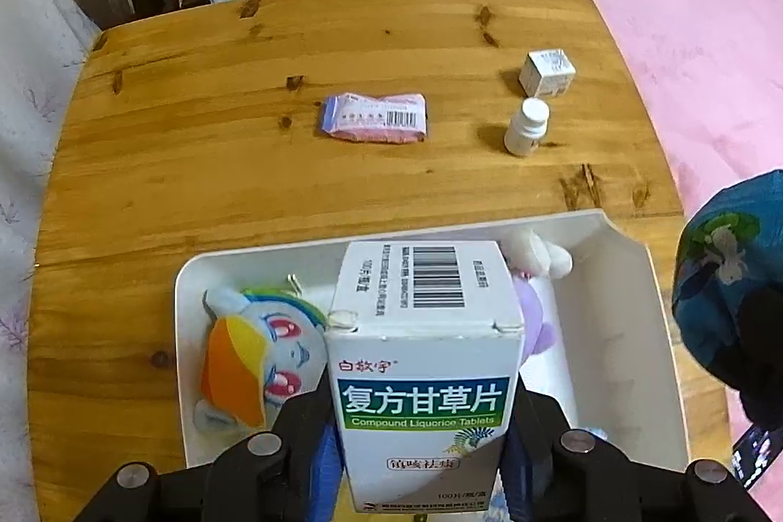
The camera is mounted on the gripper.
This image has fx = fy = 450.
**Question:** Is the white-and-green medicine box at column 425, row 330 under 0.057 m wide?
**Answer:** Yes.

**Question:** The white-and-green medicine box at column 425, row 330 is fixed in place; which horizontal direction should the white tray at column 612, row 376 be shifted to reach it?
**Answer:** left

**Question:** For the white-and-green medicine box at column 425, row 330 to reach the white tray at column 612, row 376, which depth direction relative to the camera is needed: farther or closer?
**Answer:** farther

